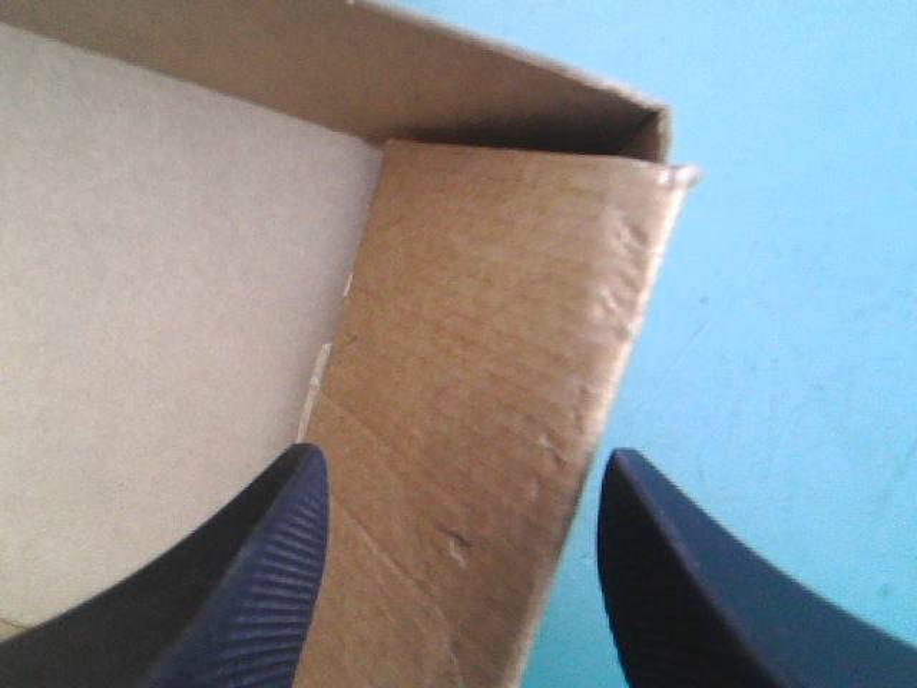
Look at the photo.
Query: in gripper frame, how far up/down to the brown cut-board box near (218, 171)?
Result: Up by 1.4 in
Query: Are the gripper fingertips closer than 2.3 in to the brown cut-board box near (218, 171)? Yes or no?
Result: No
